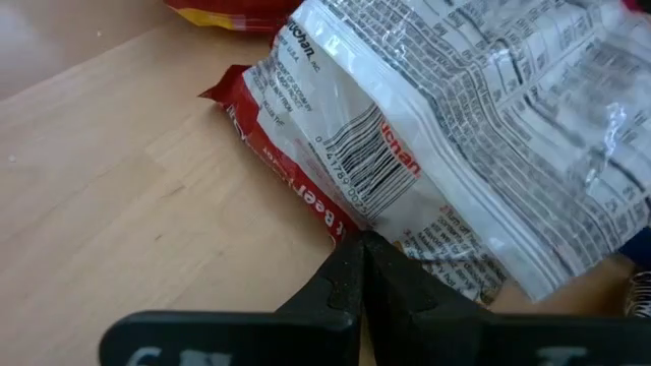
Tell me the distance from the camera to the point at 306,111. 10.2 centimetres
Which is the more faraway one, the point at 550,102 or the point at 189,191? The point at 189,191
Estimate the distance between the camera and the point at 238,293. 10.0 centimetres
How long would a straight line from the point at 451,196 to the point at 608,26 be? 6.5 centimetres
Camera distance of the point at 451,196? 9.0 centimetres
